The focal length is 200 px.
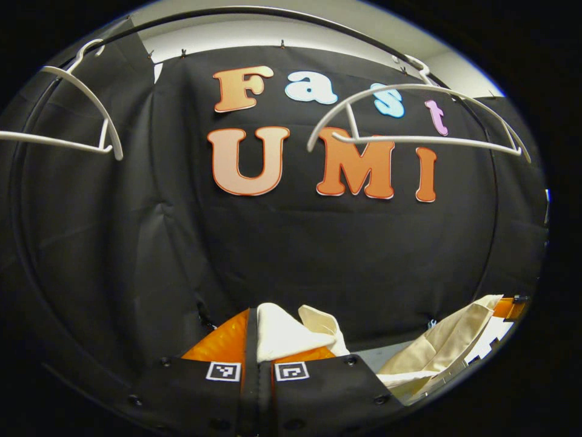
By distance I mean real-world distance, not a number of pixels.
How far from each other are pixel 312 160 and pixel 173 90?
2.599 ft

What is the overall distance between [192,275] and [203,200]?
39.4cm

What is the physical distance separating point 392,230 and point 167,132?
1115 mm

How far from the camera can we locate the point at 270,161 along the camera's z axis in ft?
2.19

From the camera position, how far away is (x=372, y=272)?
2.761 ft

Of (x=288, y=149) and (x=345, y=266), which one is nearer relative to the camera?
(x=288, y=149)

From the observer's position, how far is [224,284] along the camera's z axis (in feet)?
2.61

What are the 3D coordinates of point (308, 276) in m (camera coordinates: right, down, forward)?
(0.084, 0.283, 0.807)

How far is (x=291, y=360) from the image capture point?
0.08m

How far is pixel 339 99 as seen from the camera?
682 millimetres

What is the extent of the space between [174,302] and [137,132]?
0.83 meters

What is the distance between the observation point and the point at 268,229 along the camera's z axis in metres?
0.73

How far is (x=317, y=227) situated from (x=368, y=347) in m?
0.99

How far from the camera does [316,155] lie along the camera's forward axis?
0.68 meters

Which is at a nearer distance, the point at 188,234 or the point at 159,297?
the point at 159,297

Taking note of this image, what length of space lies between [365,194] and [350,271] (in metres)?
0.39

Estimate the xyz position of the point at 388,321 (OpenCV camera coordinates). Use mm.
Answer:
(593, 651, 868)

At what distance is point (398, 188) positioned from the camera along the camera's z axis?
0.74m

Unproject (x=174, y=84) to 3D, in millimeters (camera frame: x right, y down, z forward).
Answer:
(-532, -778, 611)

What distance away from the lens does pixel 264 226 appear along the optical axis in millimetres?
725
